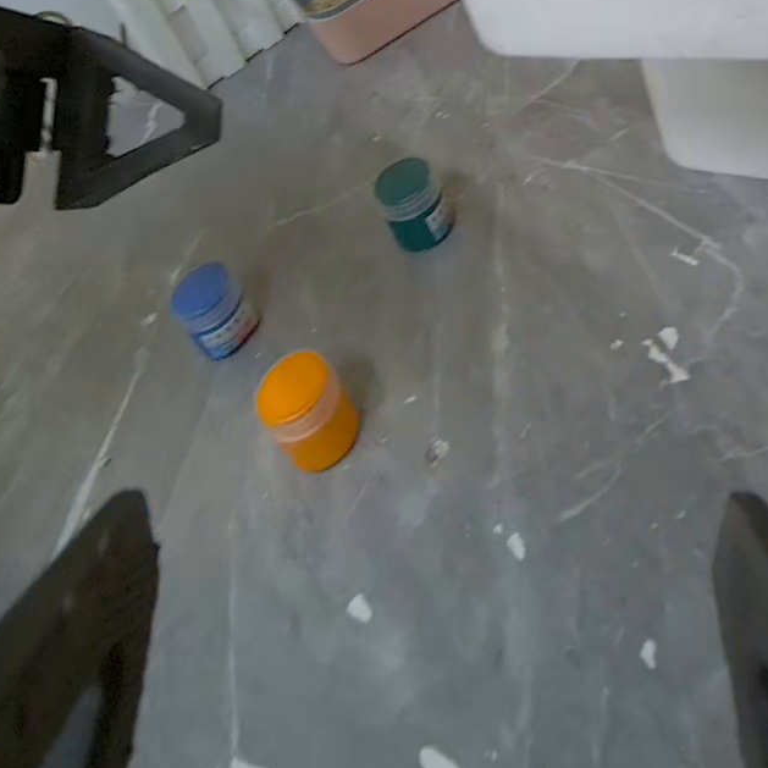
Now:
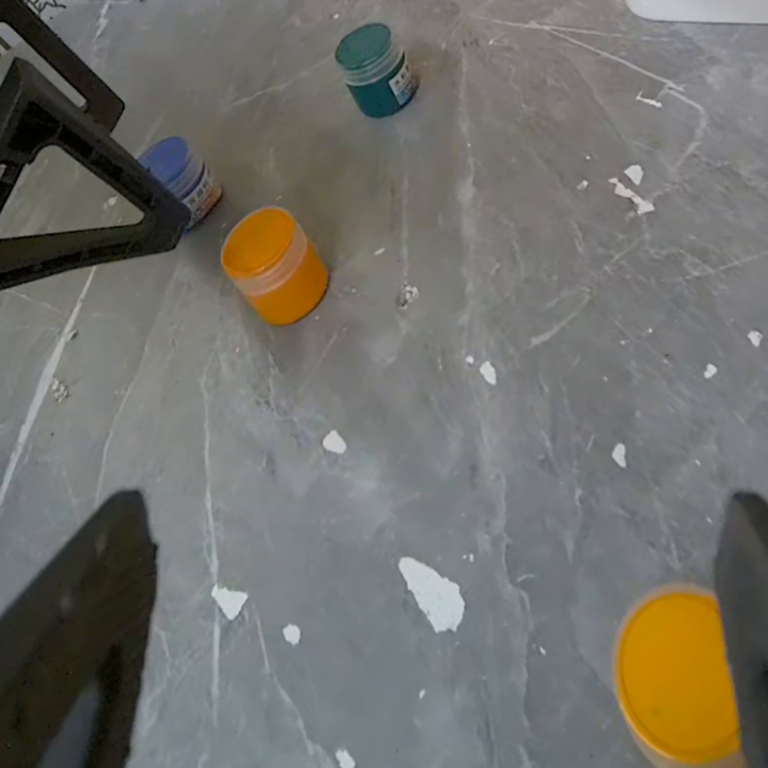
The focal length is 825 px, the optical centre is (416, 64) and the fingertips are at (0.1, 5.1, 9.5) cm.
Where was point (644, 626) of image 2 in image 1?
out of view
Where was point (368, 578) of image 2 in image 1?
[388, 767]
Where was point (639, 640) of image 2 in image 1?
out of view
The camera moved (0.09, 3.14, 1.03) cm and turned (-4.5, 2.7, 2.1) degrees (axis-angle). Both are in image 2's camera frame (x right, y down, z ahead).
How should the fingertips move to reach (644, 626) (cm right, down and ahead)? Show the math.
In image 1: out of view, so can't triangulate
Depth by eye ≈ 19.0 cm
Right of the camera ≈ 5.2 cm
Down from the camera ≈ 12.1 cm
From the fingertips = (right, down, depth) − fingertips = (5.2, 12.1, 19.0) − (0.1, 5.1, 9.5) = (5.1, 7.0, 9.5) cm
Between the fingers? no
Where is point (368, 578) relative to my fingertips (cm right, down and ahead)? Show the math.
In image 1: (388, 767)
Lens distortion: small, but non-square pixels can throw off triangulation
Depth by eye ≈ 25.1 cm
Right of the camera ≈ -1.5 cm
Down from the camera ≈ 14.6 cm
From the fingertips = (right, down, depth) − fingertips = (-1.5, 14.6, 25.1) − (0.1, 5.1, 9.5) = (-1.6, 9.5, 15.6) cm
Between the fingers? no
